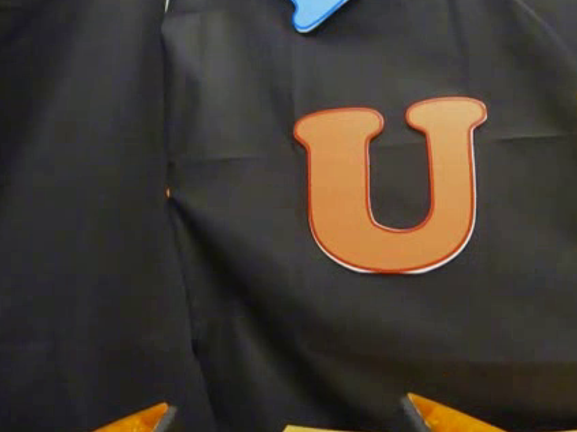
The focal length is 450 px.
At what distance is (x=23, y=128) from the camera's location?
2.104 ft

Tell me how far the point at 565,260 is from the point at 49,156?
843mm

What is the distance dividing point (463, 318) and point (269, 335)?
1.140 feet

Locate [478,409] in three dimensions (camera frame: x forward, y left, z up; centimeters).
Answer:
(58.7, -30.6, -35.4)

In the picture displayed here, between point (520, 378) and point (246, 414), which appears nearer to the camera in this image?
point (520, 378)

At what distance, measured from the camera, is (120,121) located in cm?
76.4

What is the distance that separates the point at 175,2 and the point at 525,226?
0.829 m

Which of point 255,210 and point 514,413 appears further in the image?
point 255,210

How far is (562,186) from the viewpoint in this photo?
50.4 cm

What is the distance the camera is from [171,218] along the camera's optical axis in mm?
835

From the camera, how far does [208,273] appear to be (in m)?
0.814

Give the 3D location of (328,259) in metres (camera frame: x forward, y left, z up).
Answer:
(0.696, -0.064, -0.080)

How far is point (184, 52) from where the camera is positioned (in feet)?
2.611

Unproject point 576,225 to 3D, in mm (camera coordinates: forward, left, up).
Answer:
(497, -392, -13)

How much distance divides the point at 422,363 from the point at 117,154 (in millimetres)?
676

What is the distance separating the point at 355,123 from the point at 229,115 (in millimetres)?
240

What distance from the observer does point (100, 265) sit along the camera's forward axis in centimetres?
73.9

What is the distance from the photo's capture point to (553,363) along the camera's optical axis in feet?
1.696

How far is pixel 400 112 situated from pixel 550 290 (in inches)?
14.80

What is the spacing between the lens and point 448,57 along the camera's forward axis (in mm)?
581

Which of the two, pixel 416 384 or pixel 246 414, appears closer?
pixel 416 384
